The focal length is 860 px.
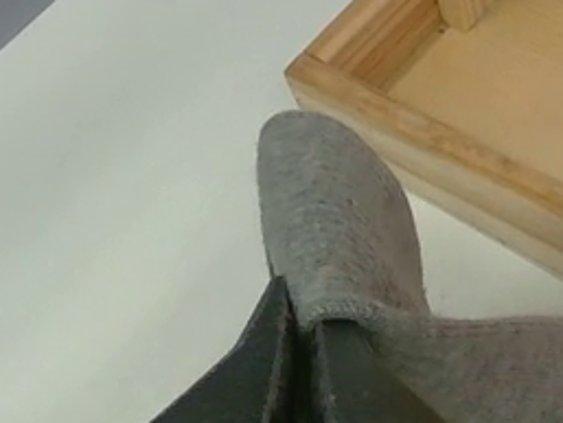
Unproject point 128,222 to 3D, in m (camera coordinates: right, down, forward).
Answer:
(-0.083, 0.006, 0.469)

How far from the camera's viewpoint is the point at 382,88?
1.481 feet

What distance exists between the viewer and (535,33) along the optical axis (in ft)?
1.456

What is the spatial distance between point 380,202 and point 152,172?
1.089ft

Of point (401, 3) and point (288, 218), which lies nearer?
point (288, 218)

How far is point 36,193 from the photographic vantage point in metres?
0.503

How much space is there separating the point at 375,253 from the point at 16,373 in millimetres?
333

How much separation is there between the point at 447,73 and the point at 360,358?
1.184ft

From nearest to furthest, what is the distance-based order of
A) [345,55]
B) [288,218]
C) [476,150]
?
[288,218]
[476,150]
[345,55]

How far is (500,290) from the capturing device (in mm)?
379

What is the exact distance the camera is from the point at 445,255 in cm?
39.7

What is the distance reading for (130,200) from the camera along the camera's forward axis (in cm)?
47.7

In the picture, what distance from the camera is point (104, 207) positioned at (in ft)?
1.578

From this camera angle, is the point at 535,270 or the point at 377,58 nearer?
the point at 535,270

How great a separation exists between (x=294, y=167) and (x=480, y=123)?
0.913 feet

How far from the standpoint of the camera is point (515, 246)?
380 millimetres

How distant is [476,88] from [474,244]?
0.089m

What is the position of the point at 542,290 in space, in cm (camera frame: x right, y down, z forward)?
(11.4, 3.4, 37.3)

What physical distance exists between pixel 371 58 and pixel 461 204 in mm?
96

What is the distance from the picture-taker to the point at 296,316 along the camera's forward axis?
12.9 centimetres

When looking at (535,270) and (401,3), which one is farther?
(401,3)

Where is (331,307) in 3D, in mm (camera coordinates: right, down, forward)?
(8, 14, 129)

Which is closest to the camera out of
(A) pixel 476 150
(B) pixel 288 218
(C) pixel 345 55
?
(B) pixel 288 218
